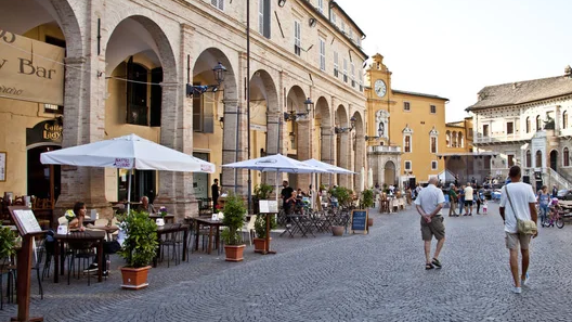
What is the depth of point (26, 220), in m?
5.539
